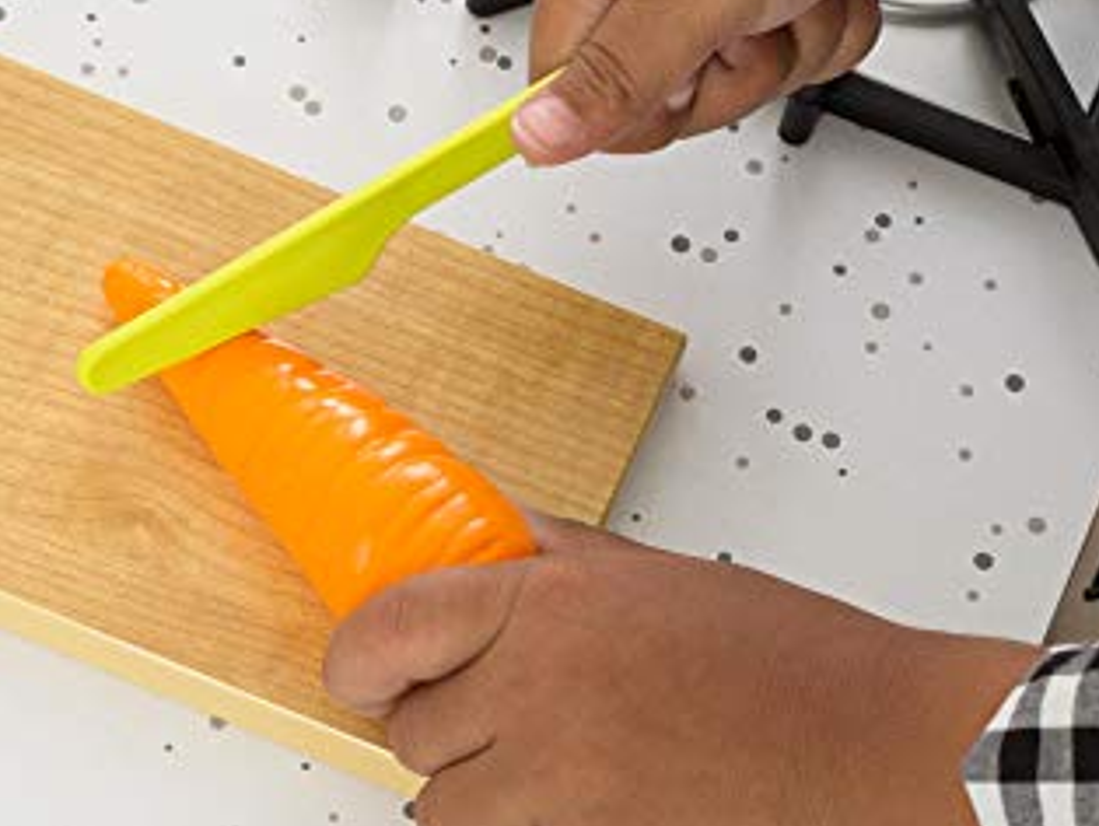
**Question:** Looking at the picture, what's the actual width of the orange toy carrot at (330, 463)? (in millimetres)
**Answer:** 33

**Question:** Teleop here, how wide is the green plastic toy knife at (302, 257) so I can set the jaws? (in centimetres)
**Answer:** 1.5

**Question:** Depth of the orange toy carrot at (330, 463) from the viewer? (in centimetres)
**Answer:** 102.3

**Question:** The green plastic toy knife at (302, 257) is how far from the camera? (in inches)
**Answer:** 40.4

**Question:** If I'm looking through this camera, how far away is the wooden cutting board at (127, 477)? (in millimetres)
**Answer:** 1041

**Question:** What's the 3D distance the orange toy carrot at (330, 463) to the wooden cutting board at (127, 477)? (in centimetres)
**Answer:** 4.4

